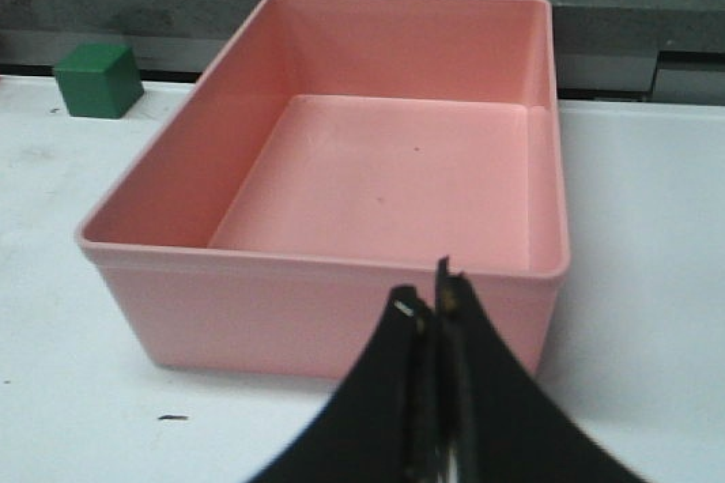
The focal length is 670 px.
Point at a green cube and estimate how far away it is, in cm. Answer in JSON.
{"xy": [95, 78], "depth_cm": 57.7}
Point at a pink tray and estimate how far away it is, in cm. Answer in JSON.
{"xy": [365, 136], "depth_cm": 56.7}
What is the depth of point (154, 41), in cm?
62.9
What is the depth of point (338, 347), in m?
0.355
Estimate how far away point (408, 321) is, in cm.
9.7
